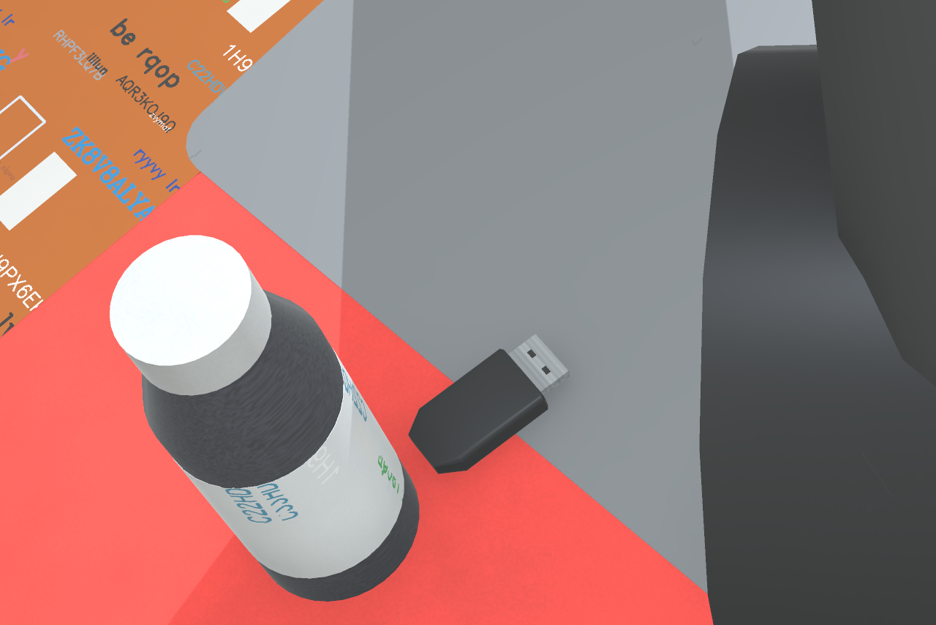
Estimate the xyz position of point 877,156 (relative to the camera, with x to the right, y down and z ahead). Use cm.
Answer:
(5.1, -1.9, 25.7)

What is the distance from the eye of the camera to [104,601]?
513 millimetres

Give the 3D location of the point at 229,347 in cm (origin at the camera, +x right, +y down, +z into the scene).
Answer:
(-4.7, 0.7, 41.0)

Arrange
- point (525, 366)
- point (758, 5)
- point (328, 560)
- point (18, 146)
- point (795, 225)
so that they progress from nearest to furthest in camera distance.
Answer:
1. point (795, 225)
2. point (328, 560)
3. point (525, 366)
4. point (758, 5)
5. point (18, 146)

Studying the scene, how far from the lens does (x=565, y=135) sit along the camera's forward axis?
549 mm

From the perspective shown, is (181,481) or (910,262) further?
(181,481)

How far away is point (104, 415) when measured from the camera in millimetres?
540

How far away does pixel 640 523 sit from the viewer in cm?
48.9

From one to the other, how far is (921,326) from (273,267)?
29.6 centimetres

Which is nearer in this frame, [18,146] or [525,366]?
[525,366]

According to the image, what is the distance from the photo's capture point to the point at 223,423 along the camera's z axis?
425 millimetres

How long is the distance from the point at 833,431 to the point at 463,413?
0.735ft

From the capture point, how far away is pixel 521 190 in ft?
1.783

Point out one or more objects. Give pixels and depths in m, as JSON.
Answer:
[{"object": "plug", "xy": [487, 406], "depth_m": 0.506}]

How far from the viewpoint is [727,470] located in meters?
0.294

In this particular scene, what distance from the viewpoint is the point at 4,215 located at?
1640 millimetres

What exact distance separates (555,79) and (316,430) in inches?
6.25

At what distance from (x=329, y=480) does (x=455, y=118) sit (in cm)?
14.2
